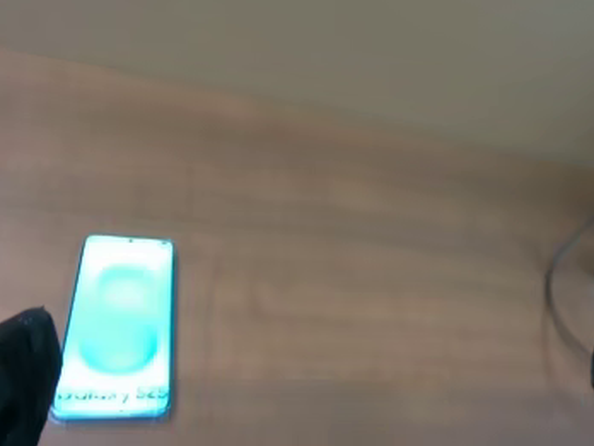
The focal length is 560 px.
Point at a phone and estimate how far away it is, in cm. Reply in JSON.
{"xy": [116, 352], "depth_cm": 35.2}
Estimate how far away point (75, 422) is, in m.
0.316
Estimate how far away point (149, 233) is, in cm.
45.2
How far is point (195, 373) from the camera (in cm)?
36.6
